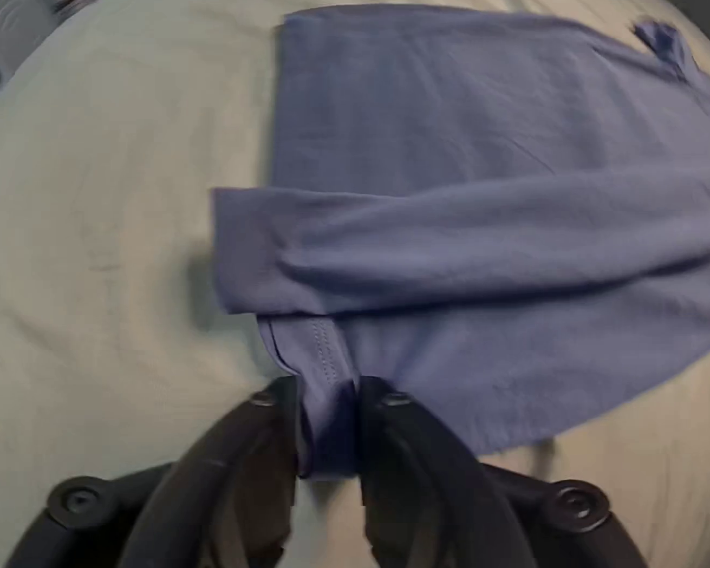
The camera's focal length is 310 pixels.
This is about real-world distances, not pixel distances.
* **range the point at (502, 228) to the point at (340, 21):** 7.9 in
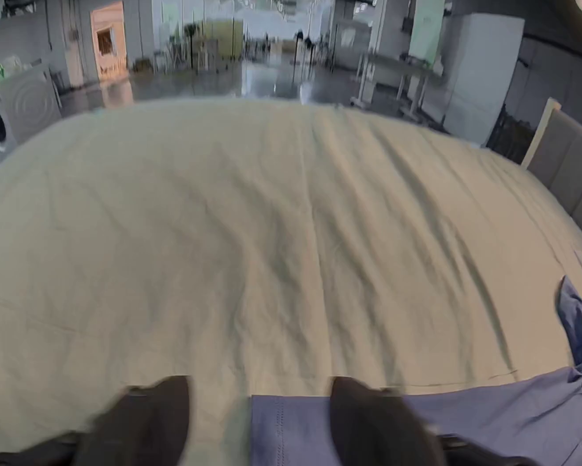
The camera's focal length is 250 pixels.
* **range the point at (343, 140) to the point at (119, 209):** 16.5 in
